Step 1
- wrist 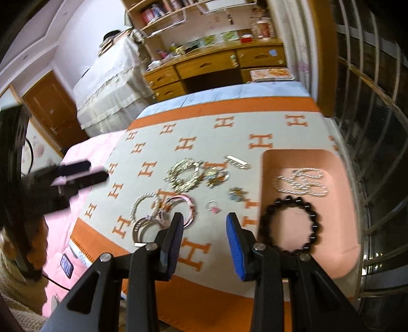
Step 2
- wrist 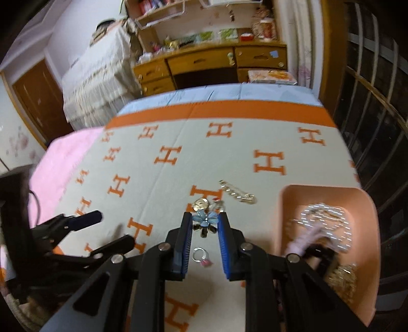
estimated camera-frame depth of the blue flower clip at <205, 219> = 12.8 centimeters
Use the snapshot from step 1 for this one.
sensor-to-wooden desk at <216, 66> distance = 98.4 centimeters
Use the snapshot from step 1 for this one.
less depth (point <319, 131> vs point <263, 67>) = point <319, 131>
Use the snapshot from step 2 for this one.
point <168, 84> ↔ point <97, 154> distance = 97.1 centimeters
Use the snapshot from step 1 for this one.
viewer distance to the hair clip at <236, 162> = 28.2 centimeters
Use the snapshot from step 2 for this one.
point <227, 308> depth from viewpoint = 11.9 centimeters
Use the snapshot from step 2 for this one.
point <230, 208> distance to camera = 19.0 centimeters
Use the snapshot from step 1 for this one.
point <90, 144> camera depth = 108.7 centimeters
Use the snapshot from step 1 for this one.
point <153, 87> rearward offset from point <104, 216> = 95.1 centimeters
